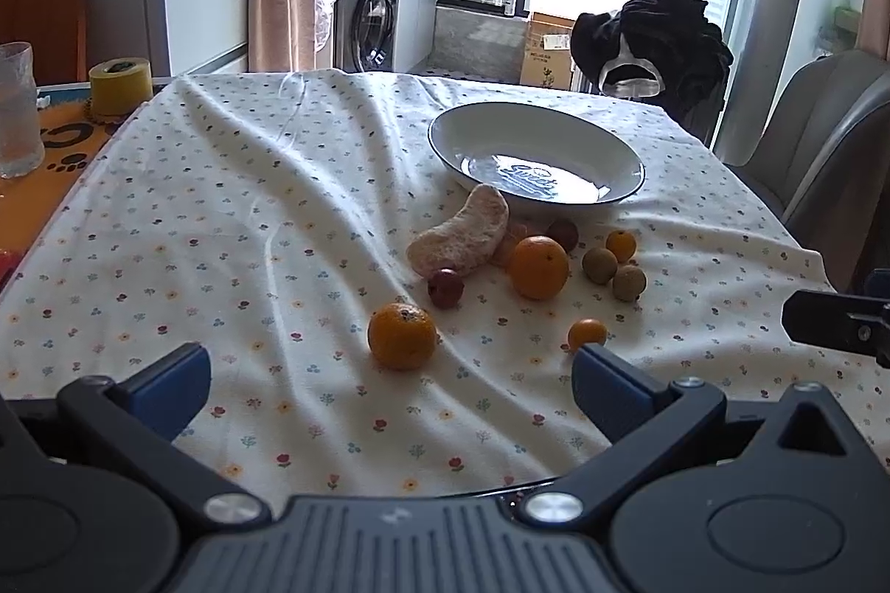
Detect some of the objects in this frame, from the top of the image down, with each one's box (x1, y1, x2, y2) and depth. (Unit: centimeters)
yellow tape roll: [89, 58, 153, 119]; 59.4 cm
white round plate: [428, 102, 645, 206]; 55.5 cm
dark red grape: [546, 219, 580, 252]; 42.6 cm
orange fruit: [605, 230, 637, 264]; 41.7 cm
orange fruit: [506, 235, 570, 300]; 36.4 cm
brown longan fruit: [582, 246, 618, 285]; 39.2 cm
dark red grape: [428, 269, 465, 309]; 36.0 cm
orange fruit: [367, 302, 437, 370]; 30.7 cm
orange fruit: [567, 319, 608, 352]; 33.0 cm

